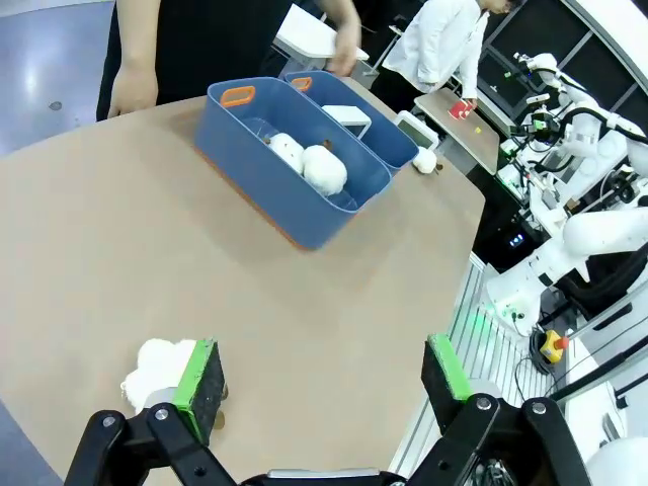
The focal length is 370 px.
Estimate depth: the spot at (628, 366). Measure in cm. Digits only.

52.6

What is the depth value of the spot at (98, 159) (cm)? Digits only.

40.2

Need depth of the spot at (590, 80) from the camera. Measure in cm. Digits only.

310.6

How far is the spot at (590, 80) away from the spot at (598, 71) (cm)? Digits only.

16.5

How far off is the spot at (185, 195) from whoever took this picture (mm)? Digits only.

451

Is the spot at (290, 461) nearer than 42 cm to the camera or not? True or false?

True

